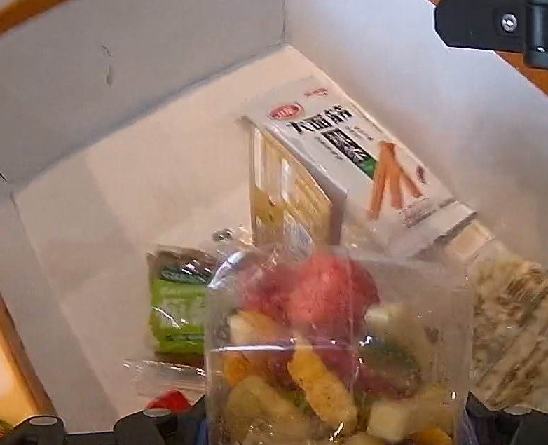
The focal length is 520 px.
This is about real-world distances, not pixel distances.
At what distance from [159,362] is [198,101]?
0.161 metres

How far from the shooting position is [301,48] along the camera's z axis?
1.103ft

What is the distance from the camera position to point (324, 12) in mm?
293

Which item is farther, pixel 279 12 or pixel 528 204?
pixel 279 12

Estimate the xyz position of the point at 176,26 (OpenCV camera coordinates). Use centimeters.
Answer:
(-5.9, -11.4, 28.7)

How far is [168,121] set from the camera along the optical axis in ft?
1.009

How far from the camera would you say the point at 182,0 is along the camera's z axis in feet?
0.905

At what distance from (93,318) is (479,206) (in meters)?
0.206

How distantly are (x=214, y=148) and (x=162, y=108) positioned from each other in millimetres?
47

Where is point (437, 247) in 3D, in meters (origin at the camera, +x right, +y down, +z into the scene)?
(0.083, 0.012, 0.258)

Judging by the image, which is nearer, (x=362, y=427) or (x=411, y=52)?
(x=362, y=427)

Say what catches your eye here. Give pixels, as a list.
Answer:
- clear snack bag [339,385]

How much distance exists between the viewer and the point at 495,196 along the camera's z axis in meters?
0.246

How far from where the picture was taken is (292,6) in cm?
31.7

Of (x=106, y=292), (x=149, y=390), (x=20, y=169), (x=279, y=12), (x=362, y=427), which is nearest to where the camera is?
(x=362, y=427)

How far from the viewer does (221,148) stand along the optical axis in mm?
296

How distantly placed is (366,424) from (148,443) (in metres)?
0.048

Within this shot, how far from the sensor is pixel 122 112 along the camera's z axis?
1.007 ft
